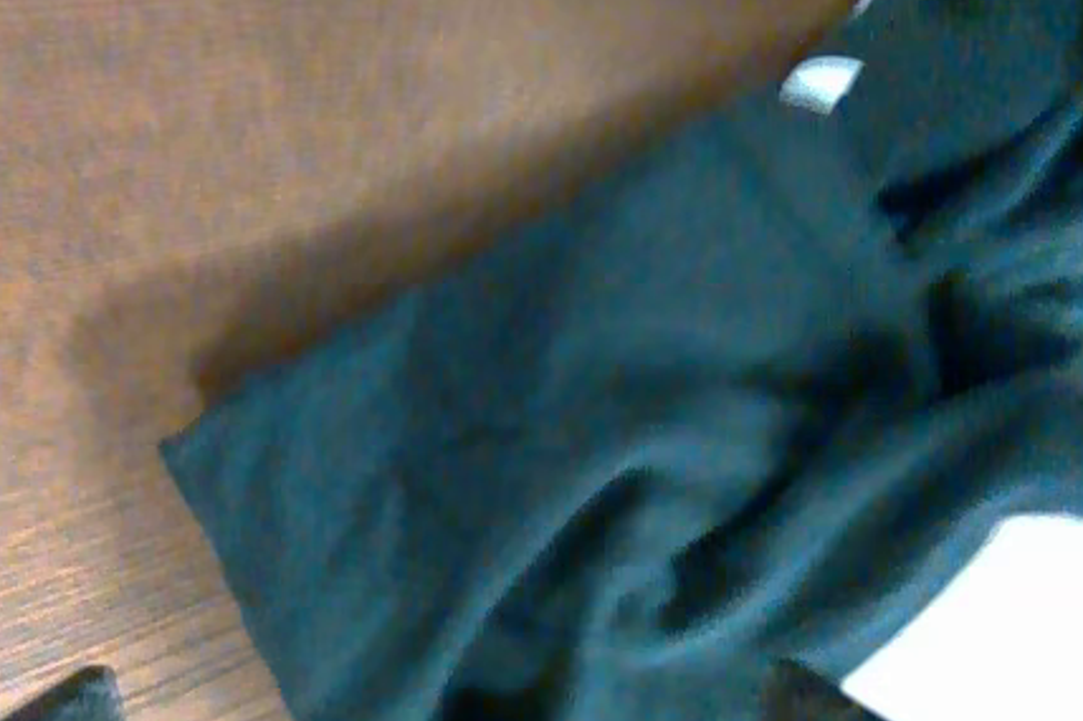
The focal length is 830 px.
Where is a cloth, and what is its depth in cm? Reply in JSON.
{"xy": [626, 476], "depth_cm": 17.5}
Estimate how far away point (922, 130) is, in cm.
22.1
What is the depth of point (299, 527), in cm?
16.7
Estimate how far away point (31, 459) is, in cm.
18.2
